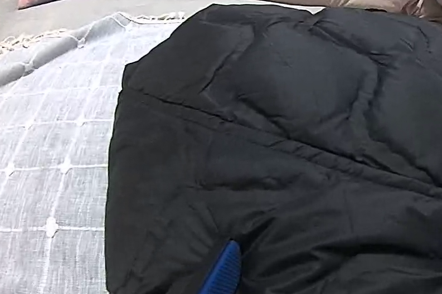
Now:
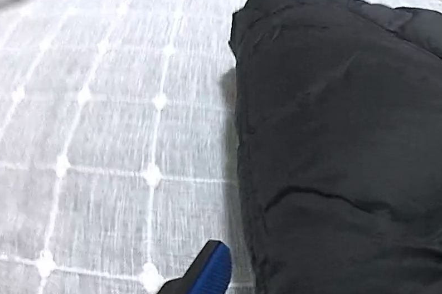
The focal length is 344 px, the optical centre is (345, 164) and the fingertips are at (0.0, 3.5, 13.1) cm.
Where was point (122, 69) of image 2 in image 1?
[98, 140]
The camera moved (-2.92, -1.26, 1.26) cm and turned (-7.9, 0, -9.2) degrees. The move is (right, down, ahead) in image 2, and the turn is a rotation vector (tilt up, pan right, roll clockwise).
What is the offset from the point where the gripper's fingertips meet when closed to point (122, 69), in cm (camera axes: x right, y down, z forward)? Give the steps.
Match in image 1: (98, 140)
Lens distortion: too large to triangulate
Depth by eye ≈ 20.6 cm
Right of the camera ≈ -16.3 cm
Down from the camera ≈ -6.9 cm
Offset = (right, down, depth) - fingertips = (-16.3, -6.9, 20.6) - (0.0, 3.5, 13.1) = (-16.3, -10.4, 7.5) cm
Between the fingers? no
